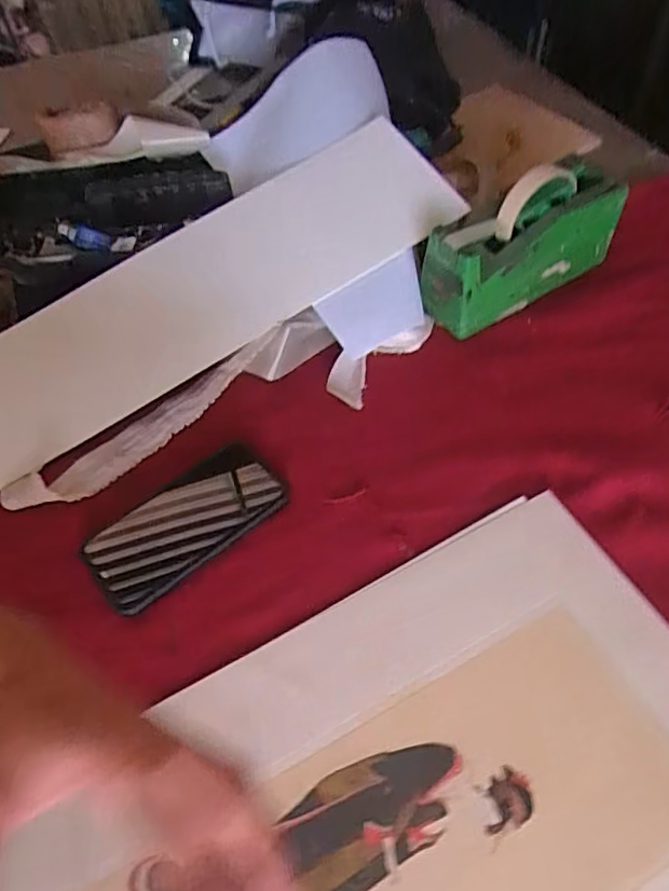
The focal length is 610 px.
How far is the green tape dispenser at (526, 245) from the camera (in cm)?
60.0
